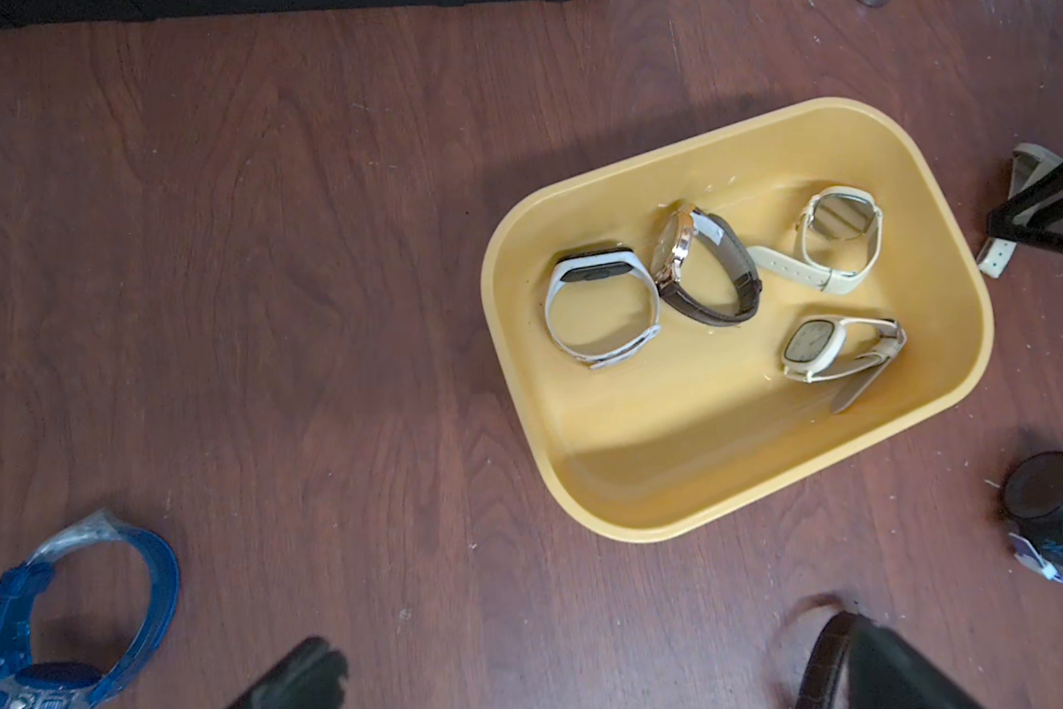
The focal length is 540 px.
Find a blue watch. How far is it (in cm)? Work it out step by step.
Location: (31, 691)
Opposite edges: (28, 559), (124, 687)
Apparent size = sqrt((124 - 28)^2 + (687 - 559)^2) = 160 px
Physical size: about 7.0 cm
Distance from the camera = focal length * physical size / apparent size = 540 * 7.0 / 160 = 23.6 cm
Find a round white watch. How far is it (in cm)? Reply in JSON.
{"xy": [594, 265], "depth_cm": 30.2}
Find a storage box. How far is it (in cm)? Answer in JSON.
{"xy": [664, 438], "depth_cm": 30.7}
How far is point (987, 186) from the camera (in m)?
0.366
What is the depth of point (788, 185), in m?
0.342
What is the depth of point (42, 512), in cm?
26.4
